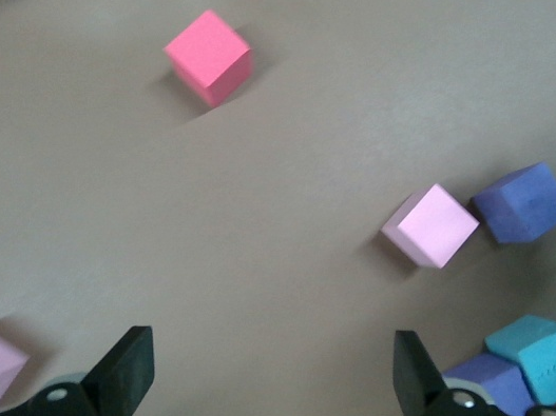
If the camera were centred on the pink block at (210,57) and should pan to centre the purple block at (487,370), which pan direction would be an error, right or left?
left
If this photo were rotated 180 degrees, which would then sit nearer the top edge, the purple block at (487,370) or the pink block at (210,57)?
the purple block
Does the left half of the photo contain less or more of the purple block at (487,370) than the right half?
less
